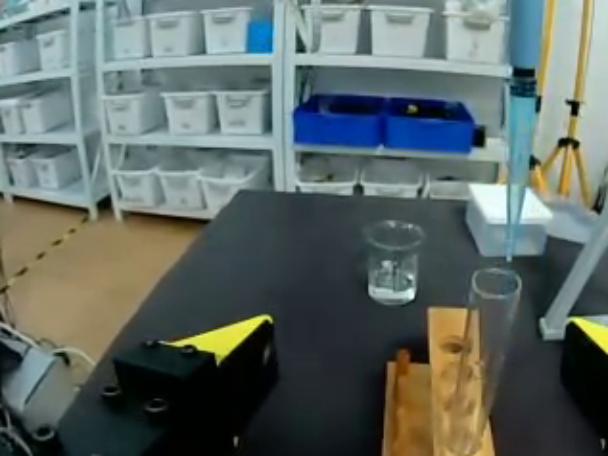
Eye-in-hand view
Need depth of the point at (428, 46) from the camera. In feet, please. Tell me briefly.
5.8 feet, roughly.
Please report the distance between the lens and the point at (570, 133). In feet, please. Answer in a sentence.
It's roughly 5.5 feet from the lens.
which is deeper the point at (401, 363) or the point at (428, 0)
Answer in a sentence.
I think the point at (428, 0).
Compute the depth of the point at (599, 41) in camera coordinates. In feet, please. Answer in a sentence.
It's roughly 5.7 feet from the lens.
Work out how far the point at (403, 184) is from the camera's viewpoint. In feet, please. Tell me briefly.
6.6 feet from the camera.
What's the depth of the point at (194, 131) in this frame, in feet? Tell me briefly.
About 7.0 feet from the camera.
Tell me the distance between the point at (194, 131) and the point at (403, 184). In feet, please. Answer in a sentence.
I'd say 3.8 feet.
